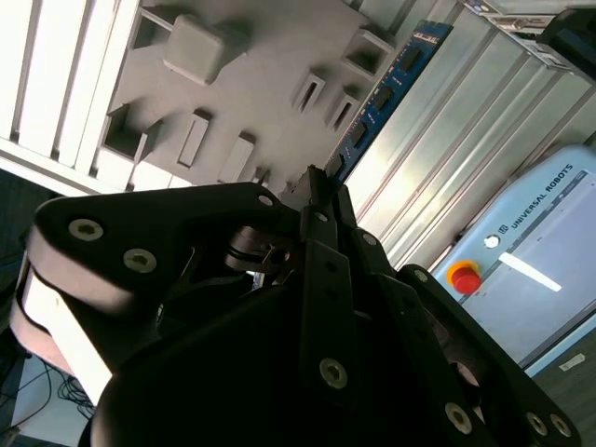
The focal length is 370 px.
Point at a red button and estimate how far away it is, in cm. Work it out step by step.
Location: (467, 279)
Edge pixels: (453, 280), (480, 280)
Apparent size = 480 - 453 = 27 px
Actual size ≈ 2.9 cm
Distance from the camera = focal length · actual size / apparent size = 370 · 2.9 / 27 = 39.7 cm
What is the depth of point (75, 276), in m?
0.069
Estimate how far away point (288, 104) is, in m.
0.348
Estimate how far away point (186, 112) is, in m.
0.351
